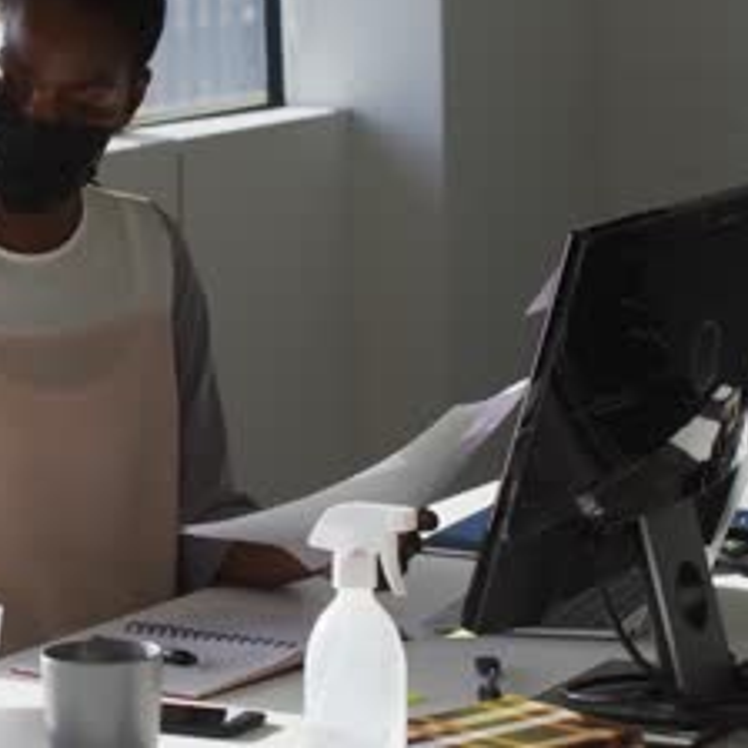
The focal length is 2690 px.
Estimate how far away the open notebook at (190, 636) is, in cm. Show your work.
Endpoints: (30, 676), (308, 590)
Actual size ≈ 25.8 cm
Apparent size = √((308 − 30)² + (676 − 590)²) = 291 px
Distance from the camera = focal length × actual size ÷ apparent size = 2690 × 25.8 ÷ 291 = 238.5 cm
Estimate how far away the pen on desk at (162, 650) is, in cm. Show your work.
Endpoints: (115, 639), (199, 660)
Actual size ≈ 7.3 cm
Apparent size = √((199 − 115)² + (660 − 639)²) = 87 px
Distance from the camera = focal length × actual size ÷ apparent size = 2690 × 7.3 ÷ 87 = 225.7 cm
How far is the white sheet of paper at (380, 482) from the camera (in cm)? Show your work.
Endpoints: (189, 536), (529, 381)
Actual size ≈ 31.9 cm
Apparent size = √((529 − 189)² + (536 − 381)²) = 374 px
Distance from the camera = focal length × actual size ÷ apparent size = 2690 × 31.9 ÷ 374 = 229.4 cm
